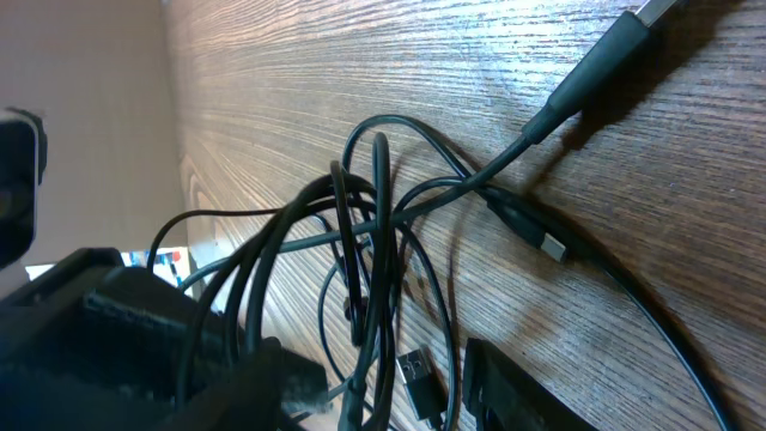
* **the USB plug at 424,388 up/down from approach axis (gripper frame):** 73mm down
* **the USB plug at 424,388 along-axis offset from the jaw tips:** 55mm
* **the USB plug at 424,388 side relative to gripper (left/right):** Right
